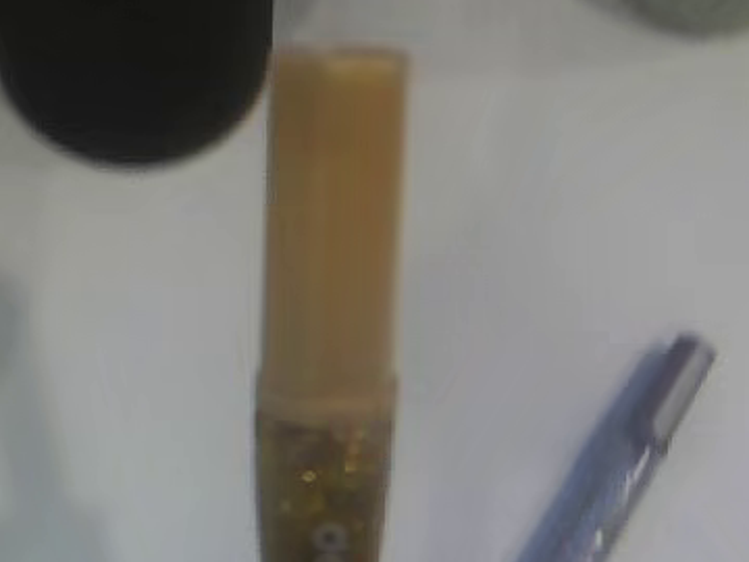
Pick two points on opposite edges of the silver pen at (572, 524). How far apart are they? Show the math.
Real size ≈ 1.7 cm
Opposite edges: (550, 512), (612, 546)
Size in pixels = √((612 - 550)² + (546 - 512)²) = 71 px
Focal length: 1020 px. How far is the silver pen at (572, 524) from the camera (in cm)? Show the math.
Depth = focal length × real size / size in pixels = 1020 × 1.7 / 71 = 24.4 cm
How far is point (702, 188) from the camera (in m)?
0.298
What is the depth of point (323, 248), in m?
0.091
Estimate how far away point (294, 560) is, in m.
0.102
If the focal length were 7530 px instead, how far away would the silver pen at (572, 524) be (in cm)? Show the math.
Depth = focal length × real size / size in pixels = 7530 × 1.7 / 71 = 180.3 cm
